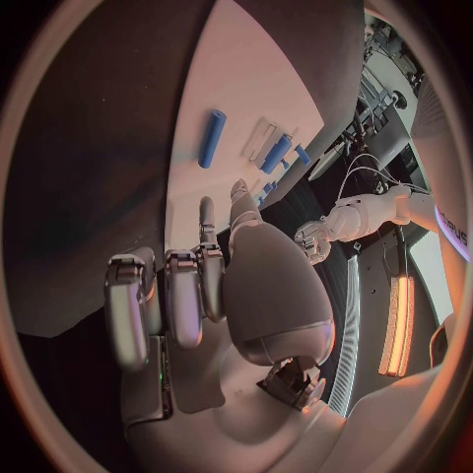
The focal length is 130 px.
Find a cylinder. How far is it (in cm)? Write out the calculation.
Pixel: (212, 138)
Endpoints: (200, 167), (220, 111)
Size in pixels = √((220 - 200)² + (167 - 111)²) = 59 px
True size ≈ 5.0 cm
Distance = focal length × true size / size in pixels = 130 × 5.0 / 59 = 11.0 cm
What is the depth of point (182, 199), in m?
0.176
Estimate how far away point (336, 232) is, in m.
0.314
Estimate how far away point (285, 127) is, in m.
0.189
